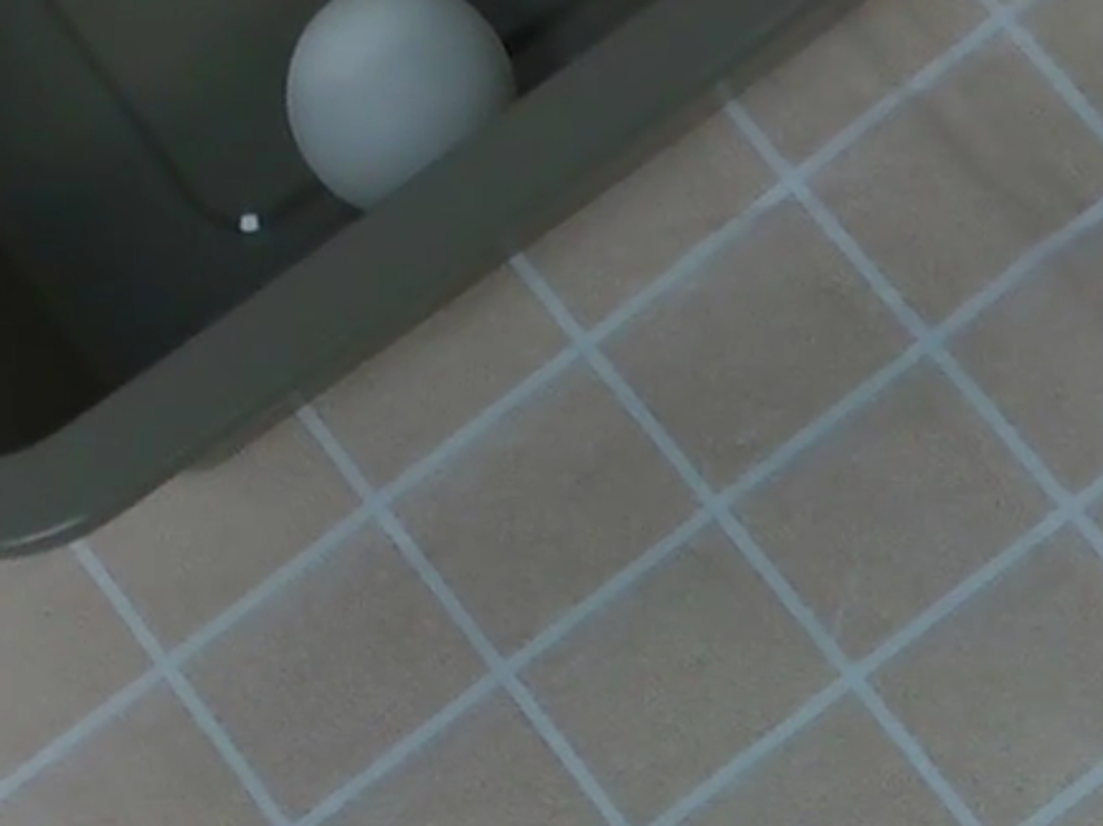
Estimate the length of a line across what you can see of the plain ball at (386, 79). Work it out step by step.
Real size: about 3.8 cm
Edge pixels: (298, 144), (478, 12)
Apparent size = sqrt((478 - 298)^2 + (144 - 12)^2) = 223 px
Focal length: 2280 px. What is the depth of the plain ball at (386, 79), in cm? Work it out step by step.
Distance from the camera = focal length * real size / apparent size = 2280 * 3.8 / 223 = 38.9 cm
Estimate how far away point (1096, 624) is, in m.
0.394
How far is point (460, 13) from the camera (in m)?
0.395
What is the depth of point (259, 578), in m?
0.414
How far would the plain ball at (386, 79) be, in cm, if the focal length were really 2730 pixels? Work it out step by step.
Distance from the camera = focal length * real size / apparent size = 2730 * 3.8 / 223 = 46.5 cm
